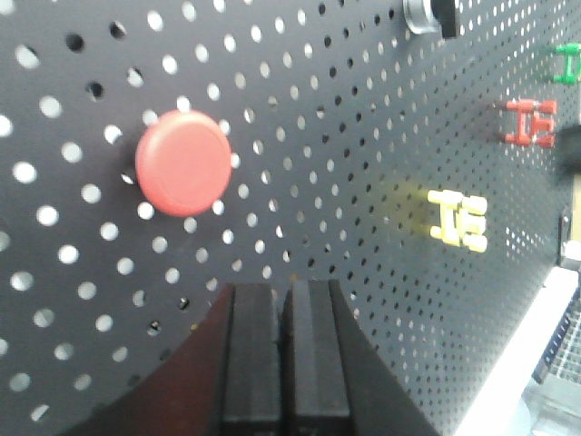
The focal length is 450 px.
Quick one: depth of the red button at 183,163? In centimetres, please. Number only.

17.0

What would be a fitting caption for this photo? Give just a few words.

Colourful pieces on a black pegboard

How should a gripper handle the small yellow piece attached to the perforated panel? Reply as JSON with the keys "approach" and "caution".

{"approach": "Line up with the yellow piece and close the jaws gently around it", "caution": "Avoid scraping the panel or bumping the nearby red piece"}

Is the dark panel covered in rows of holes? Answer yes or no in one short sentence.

Yes, the dark panel is covered in rows of holes.

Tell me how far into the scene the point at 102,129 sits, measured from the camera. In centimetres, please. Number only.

16.7

